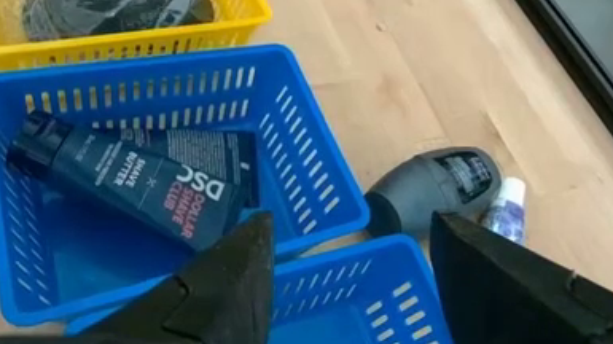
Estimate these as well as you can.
Suppose the blue basket at (81, 260) moved straight down the image without any sideways drift. Would it end up in the right half of the frame?
no
Should the camera pan left to bring the dark bottle at (93, 164) to the centre of the shot?
yes
